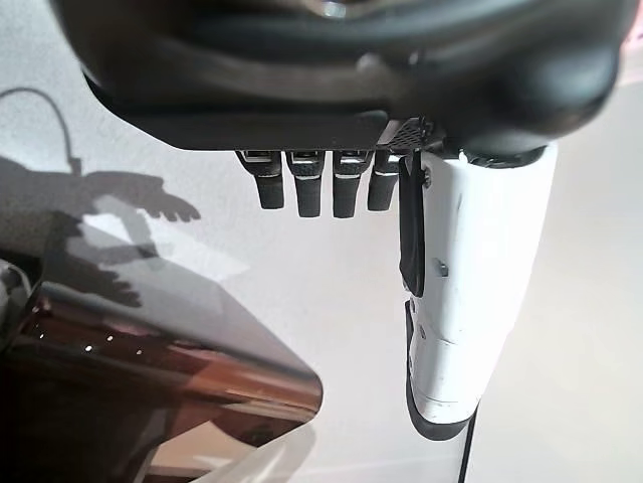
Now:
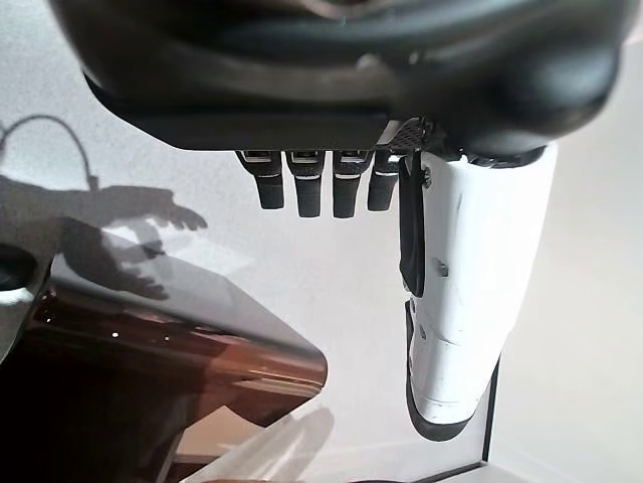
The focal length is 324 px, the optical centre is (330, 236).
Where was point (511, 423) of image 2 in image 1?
[490, 449]
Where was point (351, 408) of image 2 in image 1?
[333, 426]
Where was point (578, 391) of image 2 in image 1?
[558, 422]
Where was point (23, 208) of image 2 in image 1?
out of view
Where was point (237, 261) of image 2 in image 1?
[232, 268]
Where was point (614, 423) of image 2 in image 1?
[591, 456]
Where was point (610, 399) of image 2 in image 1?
[589, 433]
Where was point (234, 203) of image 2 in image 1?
[235, 210]
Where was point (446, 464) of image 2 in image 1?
out of view
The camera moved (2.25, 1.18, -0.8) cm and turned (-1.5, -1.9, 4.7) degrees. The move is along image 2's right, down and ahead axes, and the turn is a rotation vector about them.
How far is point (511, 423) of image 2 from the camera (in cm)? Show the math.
Same point in image 1: (490, 449)
Lens distortion: small
Without the rotation = (490, 449) rotated by (1.5, 1.9, -4.7) degrees = (518, 427)
Parallax in x = 518 - 511 = 7 px, too small to triangulate
Estimated depth ≈ 138.2 cm
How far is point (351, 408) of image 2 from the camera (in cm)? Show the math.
Same point in image 1: (333, 426)
Lens distortion: small
Without the rotation = (333, 426) rotated by (1.5, 1.9, -4.7) degrees = (359, 414)
Parallax in x = 359 - 351 = 8 px, too small to triangulate
Estimated depth ≈ 90.9 cm
